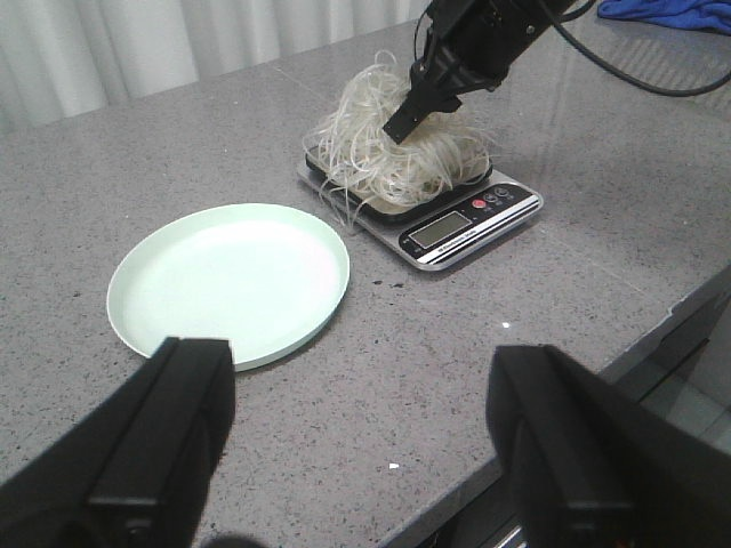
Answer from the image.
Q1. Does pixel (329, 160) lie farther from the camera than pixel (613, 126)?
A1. No.

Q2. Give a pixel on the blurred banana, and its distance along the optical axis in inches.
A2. This image doesn't seem to have a blurred banana in it.

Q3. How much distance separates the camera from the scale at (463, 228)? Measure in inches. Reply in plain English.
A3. 18.4 inches from the camera.

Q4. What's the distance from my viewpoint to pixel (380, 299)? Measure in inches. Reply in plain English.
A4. Roughly 17.1 inches.

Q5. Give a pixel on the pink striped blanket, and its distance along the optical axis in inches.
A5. I can't see the pink striped blanket here.

